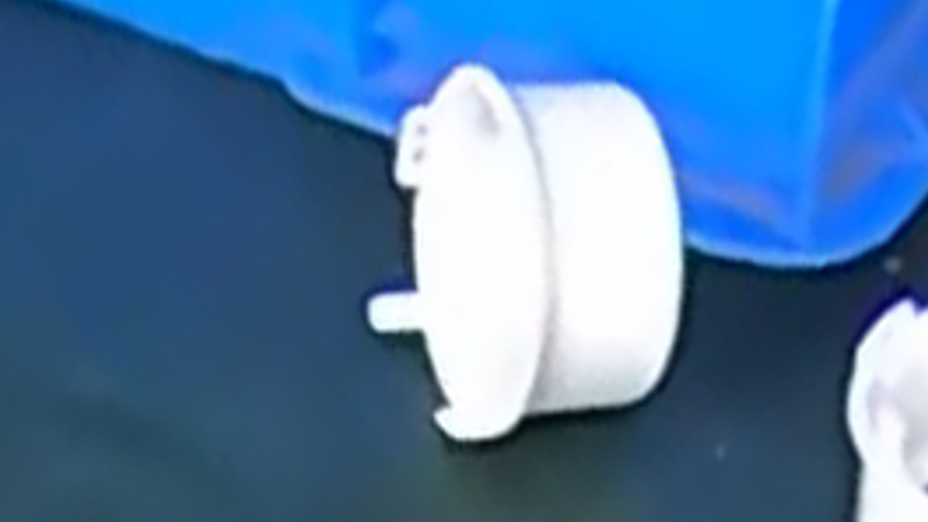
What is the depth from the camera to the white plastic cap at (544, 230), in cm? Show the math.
Opposite edges: (483, 66), (483, 442)
True span parallel to the image plane ≈ 5.8 cm
Span in pixels = 442 - 66 = 376 px
Focal length ≈ 2630 px
Distance from the camera = focal length · true span / span in pixels = 2630 · 5.8 / 376 = 40.6 cm
